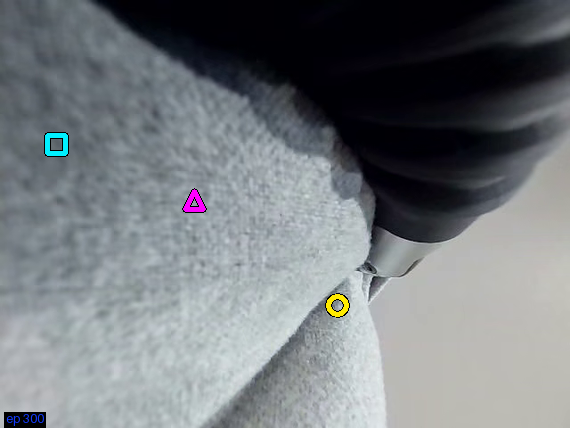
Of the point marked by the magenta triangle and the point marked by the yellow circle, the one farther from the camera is the point marked by the yellow circle.
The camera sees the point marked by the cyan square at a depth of 3.8 cm.
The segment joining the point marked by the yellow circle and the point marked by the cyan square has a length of 7.7 cm.
